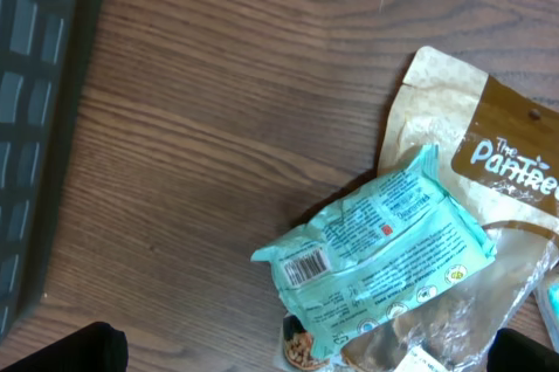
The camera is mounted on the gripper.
How long is the teal packet at x=393, y=243 physically?
a. 70 millimetres b. 192 millimetres c. 116 millimetres d. 319 millimetres
-> c. 116 millimetres
What's the minimum gripper opening that fits around the teal packet at x=393, y=243?
a. 74 millimetres b. 115 millimetres
-> a. 74 millimetres
How long would a straight line from the dark lattice basket at x=9, y=46 to the teal packet at x=393, y=243 be?
a. 220 millimetres b. 139 millimetres c. 56 millimetres d. 88 millimetres
-> a. 220 millimetres
Say the depth of the teal packet at x=393, y=243.
a. 106 millimetres b. 214 millimetres
-> b. 214 millimetres
